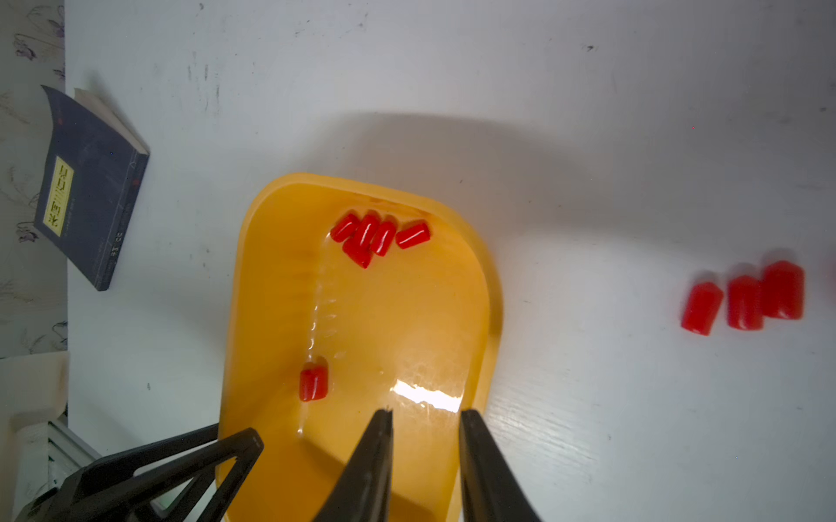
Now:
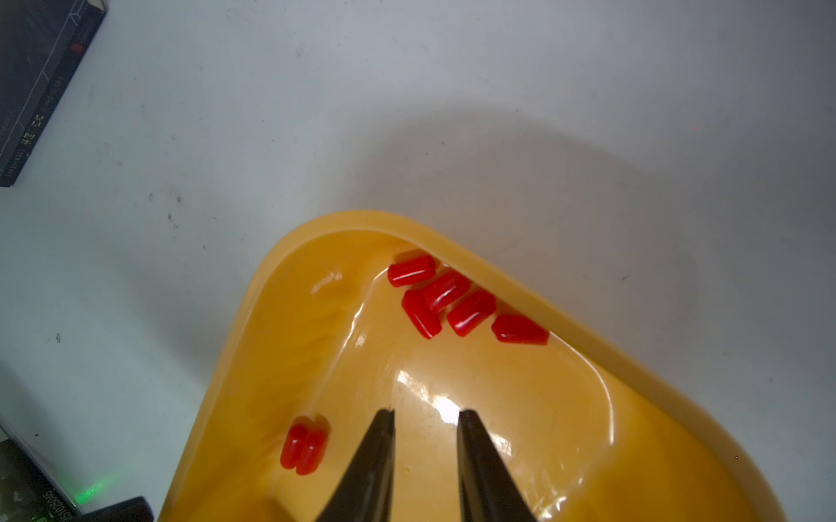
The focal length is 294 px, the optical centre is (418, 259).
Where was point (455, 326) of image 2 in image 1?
[377, 251]
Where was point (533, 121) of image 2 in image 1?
[383, 114]
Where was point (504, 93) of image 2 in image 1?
[364, 106]
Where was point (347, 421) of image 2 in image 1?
[335, 352]
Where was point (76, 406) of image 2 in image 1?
[167, 432]
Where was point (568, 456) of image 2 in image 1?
[468, 310]
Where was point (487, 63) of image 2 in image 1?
[351, 94]
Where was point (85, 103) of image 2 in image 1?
[145, 214]
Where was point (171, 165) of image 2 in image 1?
[199, 230]
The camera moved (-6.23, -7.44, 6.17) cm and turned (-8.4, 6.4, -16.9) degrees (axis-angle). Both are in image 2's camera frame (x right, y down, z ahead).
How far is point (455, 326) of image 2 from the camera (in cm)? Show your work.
Match in image 1: (377, 251)
Lens distortion: small
With the camera's turn undone = (377, 251) rotated by (8.4, -6.4, 16.9) degrees = (353, 190)
Shift in y = 190 - 326 = -136 px
Pixels from centre = 190 - 259 = -69 px
Depth = (focal length * move down - pixels from centre * move ahead) / shift = (294 * (-7.44) - (-69) * 6.17) / (-136) = (-2187.36 - (-425.73)) / (-136) = -1761.63 / (-136) = 13.0 cm
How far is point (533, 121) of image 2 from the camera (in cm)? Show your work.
Match in image 1: (383, 114)
Lens distortion: small, but non-square pixels can throw off triangulation
Depth by eye ≈ 12.5 cm
